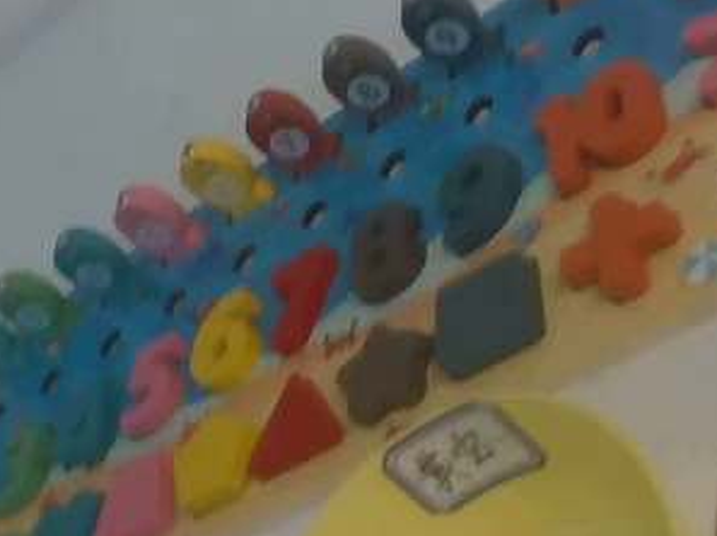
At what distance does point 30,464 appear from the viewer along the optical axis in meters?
0.57

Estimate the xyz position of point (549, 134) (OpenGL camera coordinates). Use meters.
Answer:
(0.059, 0.042, -0.453)

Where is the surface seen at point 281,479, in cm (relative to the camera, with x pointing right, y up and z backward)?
(-2.4, -6.6, -45.6)

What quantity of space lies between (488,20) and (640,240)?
0.16 meters

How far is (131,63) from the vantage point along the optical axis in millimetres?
785

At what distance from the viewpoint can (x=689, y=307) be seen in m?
0.38

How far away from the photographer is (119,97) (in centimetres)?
76.7

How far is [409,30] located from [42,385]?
0.23 metres

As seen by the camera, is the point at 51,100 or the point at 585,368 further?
the point at 51,100

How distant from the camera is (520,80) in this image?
49.1 centimetres

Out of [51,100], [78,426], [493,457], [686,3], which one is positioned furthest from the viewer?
[51,100]

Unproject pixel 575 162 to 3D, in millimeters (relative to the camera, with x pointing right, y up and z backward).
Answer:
(64, 31, -433)

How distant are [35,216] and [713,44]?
430 mm

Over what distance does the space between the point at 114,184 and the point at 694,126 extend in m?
0.36

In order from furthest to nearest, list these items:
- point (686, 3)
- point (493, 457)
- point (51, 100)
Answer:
point (51, 100) > point (686, 3) > point (493, 457)

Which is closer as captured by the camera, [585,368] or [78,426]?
[585,368]

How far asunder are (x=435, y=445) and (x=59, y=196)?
0.43 meters

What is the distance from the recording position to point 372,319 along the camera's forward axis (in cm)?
46.7

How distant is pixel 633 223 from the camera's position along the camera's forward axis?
400 millimetres

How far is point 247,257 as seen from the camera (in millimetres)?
554

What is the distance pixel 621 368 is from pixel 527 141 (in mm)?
100

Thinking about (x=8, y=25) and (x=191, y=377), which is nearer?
(x=191, y=377)

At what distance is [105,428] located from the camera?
1.798ft
